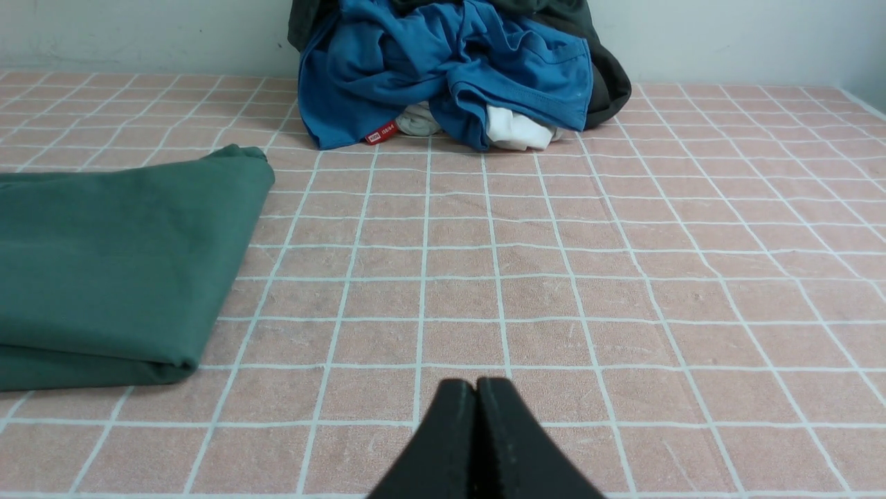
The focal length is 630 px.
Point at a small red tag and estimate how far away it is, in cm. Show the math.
Position in the image: (379, 136)
Edge pixels: (368, 143), (396, 125)
Apparent span = sqrt((396 - 368)**2 + (143 - 125)**2) = 33 px
Actual span ~ 3.2 cm
Distance = focal length * actual span / apparent span = 630 * 3.2 / 33 = 61.1 cm
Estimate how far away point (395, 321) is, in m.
0.37
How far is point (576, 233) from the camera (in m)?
0.46
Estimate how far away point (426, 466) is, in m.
0.08
